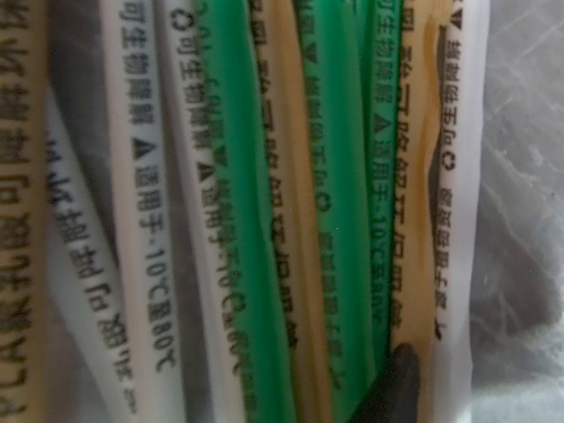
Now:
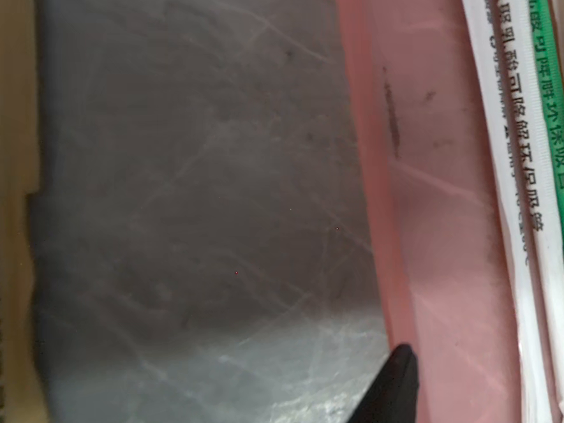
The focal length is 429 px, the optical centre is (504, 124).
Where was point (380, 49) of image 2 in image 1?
out of view
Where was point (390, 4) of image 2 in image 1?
out of view
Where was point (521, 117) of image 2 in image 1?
out of view
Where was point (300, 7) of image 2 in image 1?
out of view
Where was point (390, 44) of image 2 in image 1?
out of view
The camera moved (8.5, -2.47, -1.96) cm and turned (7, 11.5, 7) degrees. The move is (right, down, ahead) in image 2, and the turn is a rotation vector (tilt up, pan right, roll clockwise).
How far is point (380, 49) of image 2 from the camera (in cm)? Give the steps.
Match in image 1: out of view, so can't triangulate
Depth by eye ≈ 14.0 cm
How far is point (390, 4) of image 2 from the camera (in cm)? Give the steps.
Match in image 1: out of view, so can't triangulate
Depth by eye ≈ 14.1 cm
